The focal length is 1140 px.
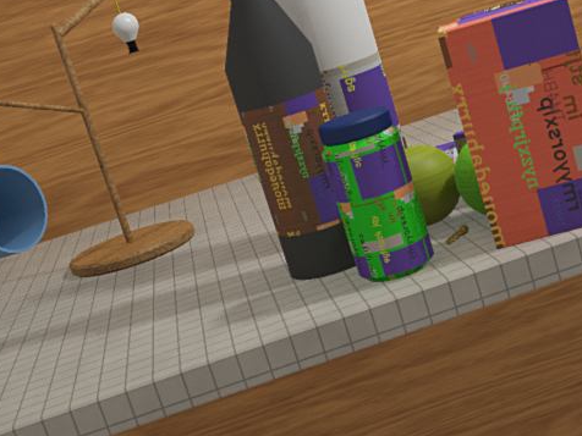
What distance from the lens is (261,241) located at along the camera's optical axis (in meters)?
1.16

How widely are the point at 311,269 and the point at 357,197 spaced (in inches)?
4.47

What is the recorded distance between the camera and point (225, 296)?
993 millimetres

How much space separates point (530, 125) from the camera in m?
0.85

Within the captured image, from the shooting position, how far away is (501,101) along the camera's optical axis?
844 millimetres

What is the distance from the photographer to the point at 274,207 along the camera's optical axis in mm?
957

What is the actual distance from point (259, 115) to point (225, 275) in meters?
0.20

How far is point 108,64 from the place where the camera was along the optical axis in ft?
5.06

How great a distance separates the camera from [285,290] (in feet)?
3.12

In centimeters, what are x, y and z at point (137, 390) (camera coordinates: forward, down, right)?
(82.6, 12.4, -11.0)

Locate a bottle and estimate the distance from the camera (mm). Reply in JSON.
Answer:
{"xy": [280, 111], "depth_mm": 923}

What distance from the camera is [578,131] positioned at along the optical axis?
33.14 inches

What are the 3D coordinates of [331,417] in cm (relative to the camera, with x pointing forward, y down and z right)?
(166.5, 29.2, 6.0)
